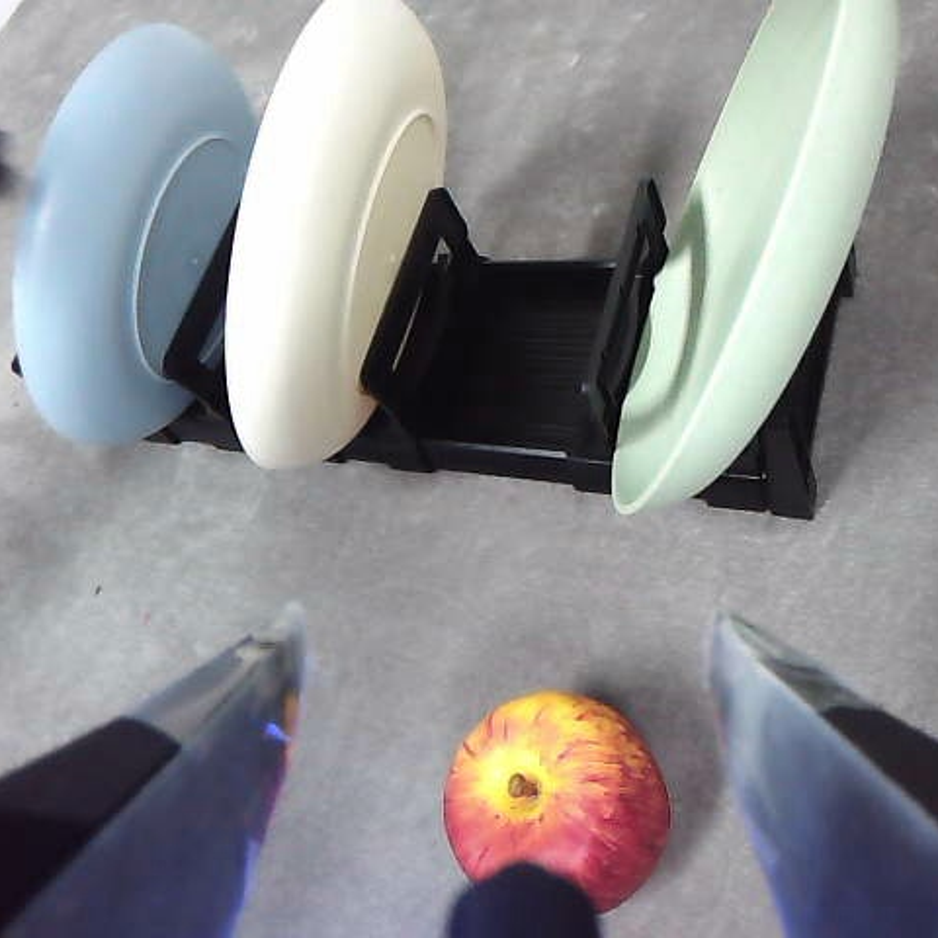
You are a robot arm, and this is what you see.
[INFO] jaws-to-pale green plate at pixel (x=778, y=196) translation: right: 3 inches, then up: 2 inches, then forward: 4 inches
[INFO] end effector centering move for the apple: right: 1 inch, then down: 5 inches
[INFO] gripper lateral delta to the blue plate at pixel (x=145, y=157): left: 6 inches
